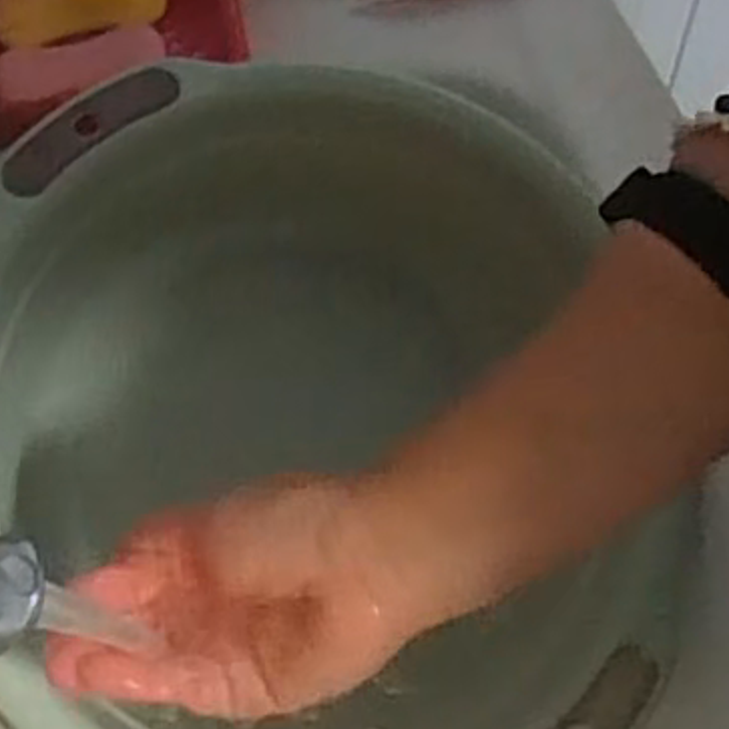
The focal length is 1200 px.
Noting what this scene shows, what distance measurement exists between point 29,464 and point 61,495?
0.066 feet

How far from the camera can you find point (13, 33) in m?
0.572

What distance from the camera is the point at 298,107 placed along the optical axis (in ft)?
1.702

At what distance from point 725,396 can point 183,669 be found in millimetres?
188

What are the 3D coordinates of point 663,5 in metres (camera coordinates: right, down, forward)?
(0.193, -0.232, 0.763)

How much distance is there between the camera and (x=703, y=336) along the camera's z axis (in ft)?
1.209

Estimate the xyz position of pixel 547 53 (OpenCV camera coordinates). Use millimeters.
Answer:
(94, -159, 605)

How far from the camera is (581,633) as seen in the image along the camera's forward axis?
0.475 metres

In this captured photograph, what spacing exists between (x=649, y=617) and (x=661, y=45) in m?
0.448

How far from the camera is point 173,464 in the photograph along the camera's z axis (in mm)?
569

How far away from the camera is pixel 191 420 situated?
1.874 feet

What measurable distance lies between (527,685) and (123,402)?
0.717 feet

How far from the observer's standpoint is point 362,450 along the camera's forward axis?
1.967 feet

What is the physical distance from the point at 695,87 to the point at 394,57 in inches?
13.19

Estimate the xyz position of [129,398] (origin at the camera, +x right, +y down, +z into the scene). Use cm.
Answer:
(-11.0, 1.5, 56.2)

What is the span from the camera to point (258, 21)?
607 mm

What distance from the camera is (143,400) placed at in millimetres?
564
